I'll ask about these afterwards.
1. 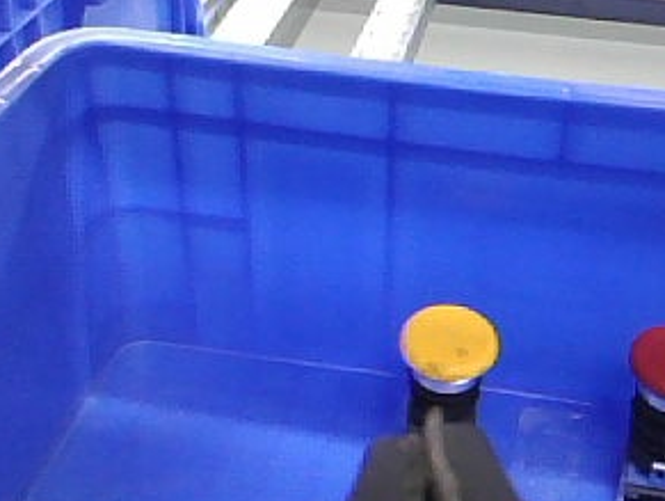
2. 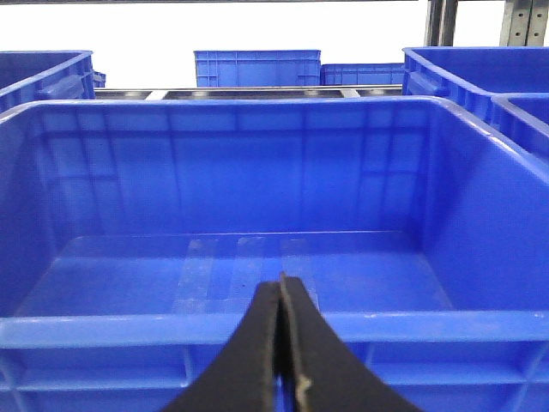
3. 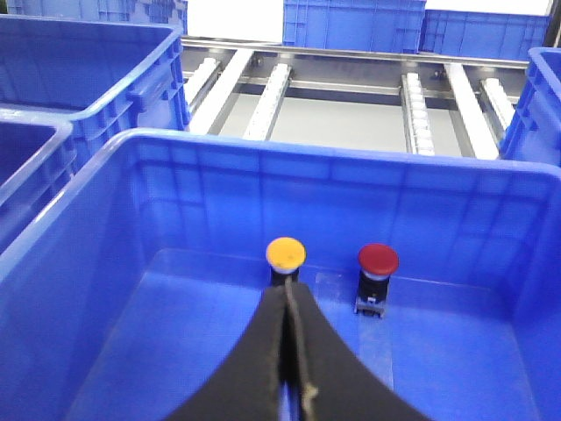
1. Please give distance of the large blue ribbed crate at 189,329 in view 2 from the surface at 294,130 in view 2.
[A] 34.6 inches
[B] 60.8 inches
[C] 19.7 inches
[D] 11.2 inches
[D] 11.2 inches
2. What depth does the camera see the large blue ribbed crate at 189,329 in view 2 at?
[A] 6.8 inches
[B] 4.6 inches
[A] 6.8 inches
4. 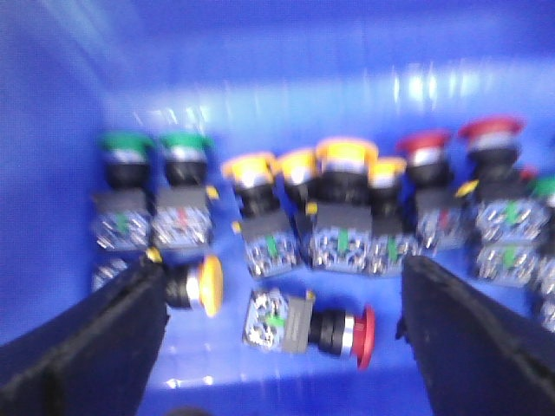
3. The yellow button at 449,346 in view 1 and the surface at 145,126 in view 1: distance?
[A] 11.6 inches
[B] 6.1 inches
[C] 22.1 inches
[B] 6.1 inches
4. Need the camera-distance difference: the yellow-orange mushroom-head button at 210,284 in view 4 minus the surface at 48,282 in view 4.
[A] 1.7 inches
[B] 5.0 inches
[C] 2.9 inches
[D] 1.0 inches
[A] 1.7 inches
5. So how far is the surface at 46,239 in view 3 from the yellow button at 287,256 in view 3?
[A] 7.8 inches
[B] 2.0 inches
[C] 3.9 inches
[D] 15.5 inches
[A] 7.8 inches
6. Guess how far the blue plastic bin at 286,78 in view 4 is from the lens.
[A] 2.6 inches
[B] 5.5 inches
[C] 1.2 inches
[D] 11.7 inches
[D] 11.7 inches
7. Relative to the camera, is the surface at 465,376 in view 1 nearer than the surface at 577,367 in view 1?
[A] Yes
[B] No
[A] Yes
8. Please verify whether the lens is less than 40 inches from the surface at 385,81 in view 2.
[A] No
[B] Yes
[A] No
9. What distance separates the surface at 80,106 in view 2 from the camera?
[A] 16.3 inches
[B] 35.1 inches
[A] 16.3 inches
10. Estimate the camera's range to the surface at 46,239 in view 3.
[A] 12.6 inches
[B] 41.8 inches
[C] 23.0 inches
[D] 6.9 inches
[A] 12.6 inches
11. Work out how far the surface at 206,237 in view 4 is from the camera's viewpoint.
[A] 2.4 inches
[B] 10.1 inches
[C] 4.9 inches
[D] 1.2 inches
[B] 10.1 inches
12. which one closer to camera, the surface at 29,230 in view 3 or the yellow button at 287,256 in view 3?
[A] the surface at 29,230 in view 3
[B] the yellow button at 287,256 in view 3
[A] the surface at 29,230 in view 3
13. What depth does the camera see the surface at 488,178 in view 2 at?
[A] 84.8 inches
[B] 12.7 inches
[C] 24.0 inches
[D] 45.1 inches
[B] 12.7 inches
